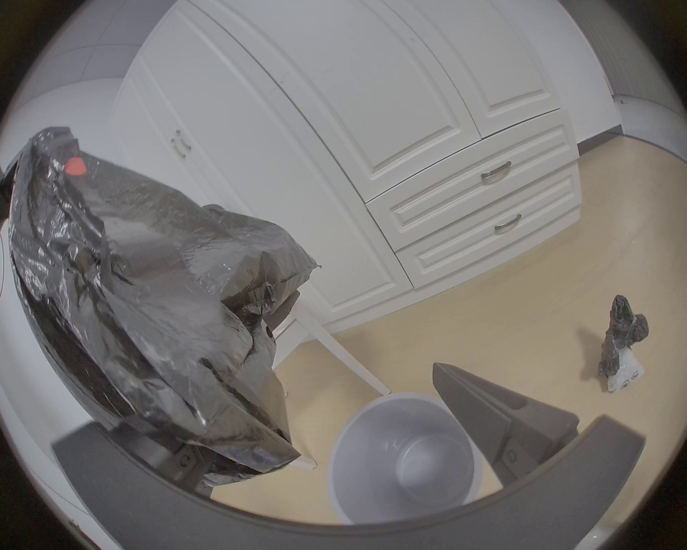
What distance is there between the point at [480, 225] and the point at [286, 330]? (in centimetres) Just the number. 63.6
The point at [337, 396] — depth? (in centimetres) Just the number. 59.3
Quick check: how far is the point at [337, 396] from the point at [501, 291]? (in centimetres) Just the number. 67.3
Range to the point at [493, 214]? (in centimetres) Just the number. 47.6
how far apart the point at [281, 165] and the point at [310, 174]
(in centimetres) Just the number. 9.5
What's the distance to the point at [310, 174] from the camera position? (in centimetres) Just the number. 50.4
